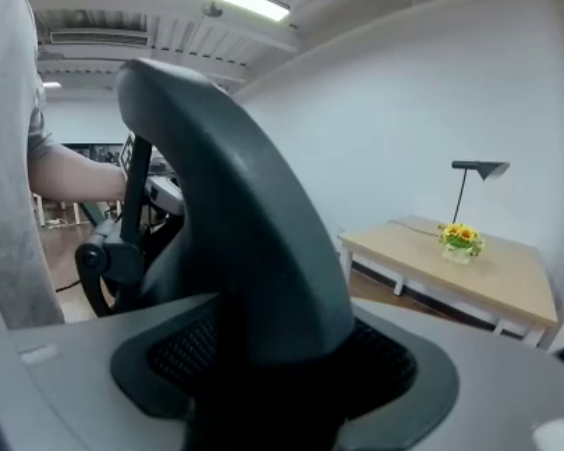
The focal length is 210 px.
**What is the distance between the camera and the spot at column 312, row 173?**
2.61 meters.

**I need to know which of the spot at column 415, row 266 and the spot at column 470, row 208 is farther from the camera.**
The spot at column 470, row 208.

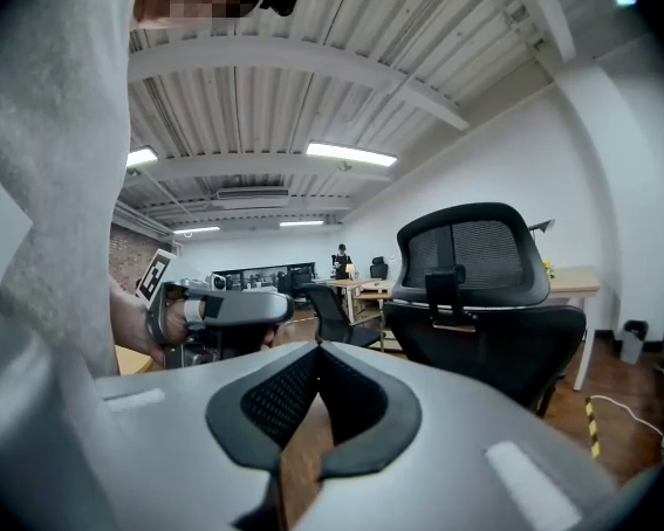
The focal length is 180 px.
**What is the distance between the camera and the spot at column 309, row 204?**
4.21 meters.

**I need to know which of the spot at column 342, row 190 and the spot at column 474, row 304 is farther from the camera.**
The spot at column 342, row 190.

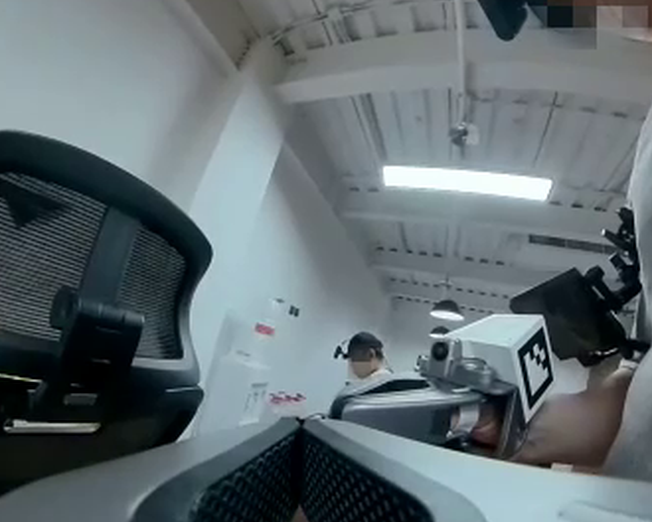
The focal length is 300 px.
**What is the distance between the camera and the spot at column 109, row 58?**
1.06 meters.

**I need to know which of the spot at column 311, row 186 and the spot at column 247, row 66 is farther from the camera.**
The spot at column 311, row 186.

